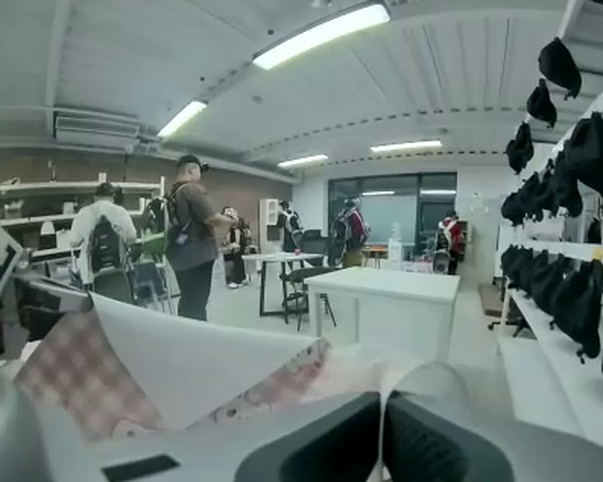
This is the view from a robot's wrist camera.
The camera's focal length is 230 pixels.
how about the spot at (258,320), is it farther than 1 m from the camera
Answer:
yes
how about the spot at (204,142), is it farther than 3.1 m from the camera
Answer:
yes
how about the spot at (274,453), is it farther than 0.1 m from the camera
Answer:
no
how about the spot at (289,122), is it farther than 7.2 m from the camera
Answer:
no
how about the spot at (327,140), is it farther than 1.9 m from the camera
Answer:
yes
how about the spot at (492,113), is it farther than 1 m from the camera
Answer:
yes
